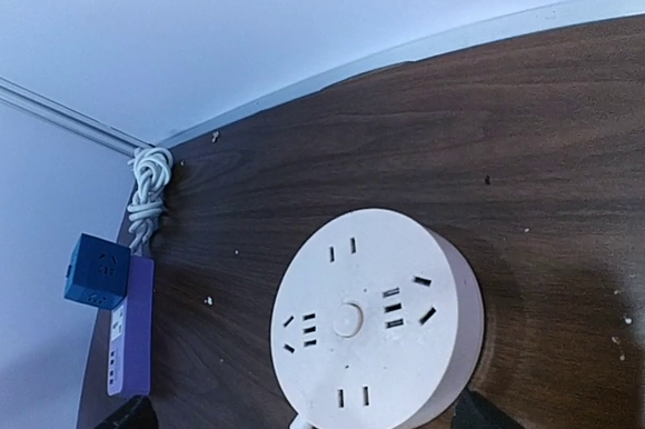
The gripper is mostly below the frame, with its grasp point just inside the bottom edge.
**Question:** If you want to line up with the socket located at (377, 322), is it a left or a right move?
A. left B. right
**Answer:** B. right

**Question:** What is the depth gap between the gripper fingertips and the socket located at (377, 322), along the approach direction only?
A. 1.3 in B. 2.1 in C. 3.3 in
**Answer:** B. 2.1 in

